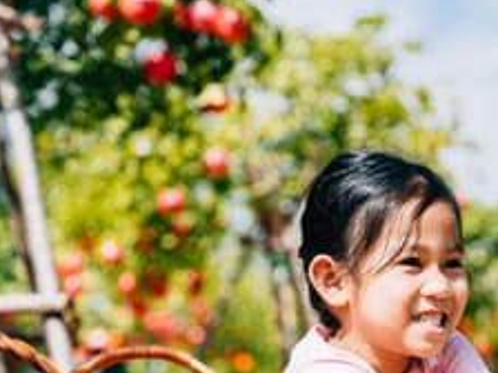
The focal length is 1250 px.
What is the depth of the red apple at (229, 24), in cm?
479.7
